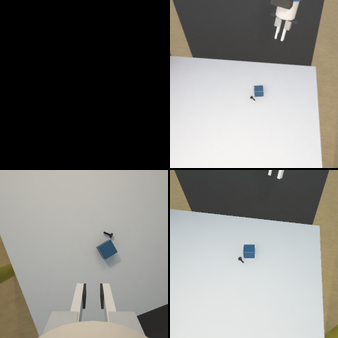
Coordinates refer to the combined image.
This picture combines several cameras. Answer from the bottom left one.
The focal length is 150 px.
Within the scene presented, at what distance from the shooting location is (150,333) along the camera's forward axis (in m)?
0.675

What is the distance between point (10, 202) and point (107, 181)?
272 millimetres

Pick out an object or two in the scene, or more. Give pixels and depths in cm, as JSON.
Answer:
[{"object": "bolt", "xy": [108, 234], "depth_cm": 41.5}, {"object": "block", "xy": [106, 249], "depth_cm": 39.1}]

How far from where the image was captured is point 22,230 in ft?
1.328

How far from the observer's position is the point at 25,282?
41.5cm

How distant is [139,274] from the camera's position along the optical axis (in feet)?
1.446

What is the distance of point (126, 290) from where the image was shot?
1.446 ft

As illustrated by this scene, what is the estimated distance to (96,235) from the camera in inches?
16.62

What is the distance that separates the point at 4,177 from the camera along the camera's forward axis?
392 millimetres

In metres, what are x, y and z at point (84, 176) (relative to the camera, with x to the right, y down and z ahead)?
(0.001, -0.216, 0.408)

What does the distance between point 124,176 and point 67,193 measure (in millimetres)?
172

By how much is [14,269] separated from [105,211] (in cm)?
30.3

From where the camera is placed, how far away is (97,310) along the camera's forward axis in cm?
43.8

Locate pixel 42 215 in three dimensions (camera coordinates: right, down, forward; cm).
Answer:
(-11.4, -10.5, 40.6)

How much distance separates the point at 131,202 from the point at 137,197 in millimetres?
23
